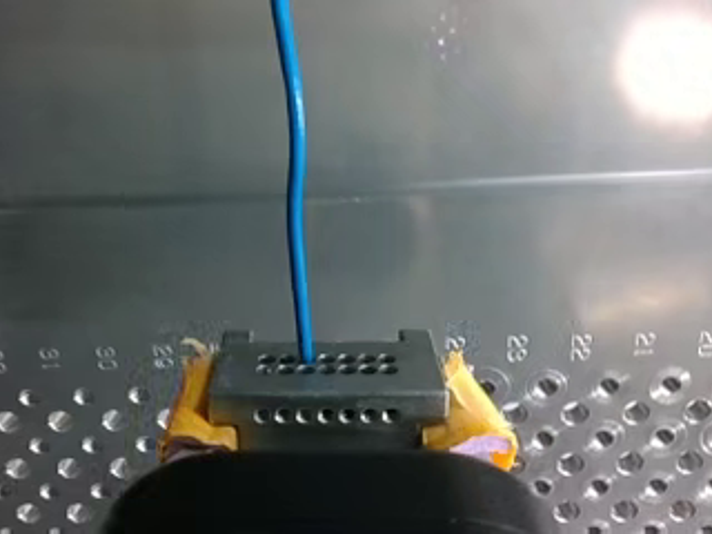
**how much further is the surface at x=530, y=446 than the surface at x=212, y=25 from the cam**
4.1 centimeters

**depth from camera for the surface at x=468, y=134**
20.3 centimeters

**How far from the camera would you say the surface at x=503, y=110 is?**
20.1 centimeters

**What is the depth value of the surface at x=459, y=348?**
22.4 centimeters

